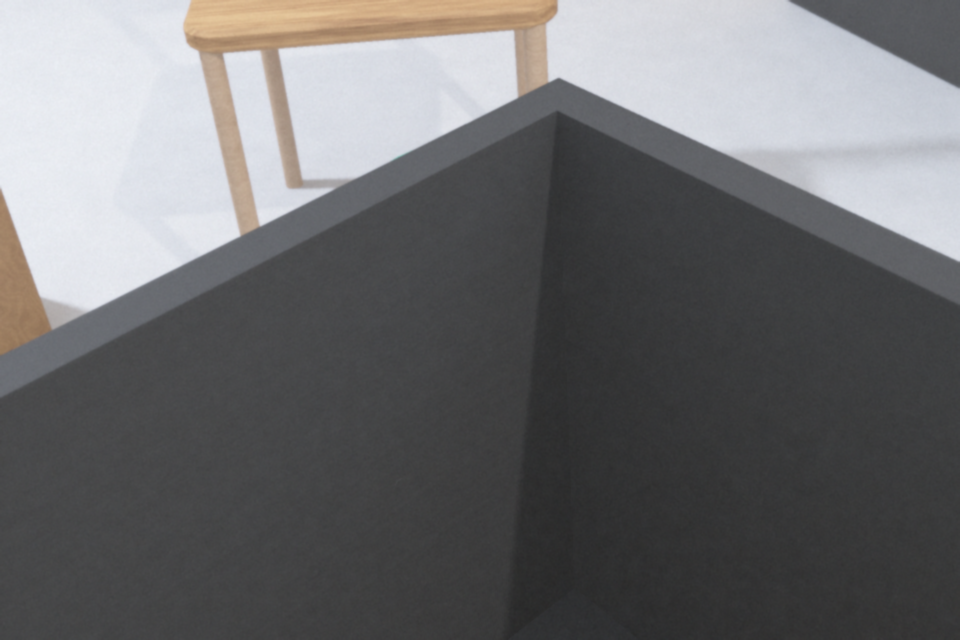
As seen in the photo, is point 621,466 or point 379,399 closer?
point 379,399

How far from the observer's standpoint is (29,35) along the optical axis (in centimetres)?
257.8

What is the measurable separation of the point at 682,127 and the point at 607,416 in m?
1.845

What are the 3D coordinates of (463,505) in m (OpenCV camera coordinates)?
(-0.004, 0.049, 0.337)

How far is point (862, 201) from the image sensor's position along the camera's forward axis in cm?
192.1

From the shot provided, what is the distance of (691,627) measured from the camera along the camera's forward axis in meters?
0.353

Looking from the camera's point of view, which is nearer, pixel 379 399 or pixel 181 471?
pixel 181 471

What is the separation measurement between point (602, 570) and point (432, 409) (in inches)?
3.82

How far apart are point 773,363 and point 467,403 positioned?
80 mm

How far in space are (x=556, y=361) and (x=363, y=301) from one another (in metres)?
0.075

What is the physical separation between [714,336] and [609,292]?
3.3 cm

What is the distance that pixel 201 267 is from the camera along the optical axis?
0.833 ft

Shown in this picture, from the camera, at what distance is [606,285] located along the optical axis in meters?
0.309

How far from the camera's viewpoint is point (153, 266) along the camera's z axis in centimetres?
191.8

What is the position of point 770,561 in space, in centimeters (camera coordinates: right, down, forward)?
(7.0, 5.8, 31.0)

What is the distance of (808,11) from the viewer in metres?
2.420

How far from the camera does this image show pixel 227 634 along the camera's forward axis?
0.973 ft

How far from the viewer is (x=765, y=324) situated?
271 millimetres

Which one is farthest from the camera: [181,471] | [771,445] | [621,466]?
[621,466]

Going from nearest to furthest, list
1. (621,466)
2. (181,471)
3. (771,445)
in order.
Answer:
(181,471), (771,445), (621,466)

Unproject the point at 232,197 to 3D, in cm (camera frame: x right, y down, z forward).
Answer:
(-31.2, -15.4, 162.2)

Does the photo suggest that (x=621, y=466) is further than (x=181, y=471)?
Yes

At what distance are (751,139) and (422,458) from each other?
1.849 metres
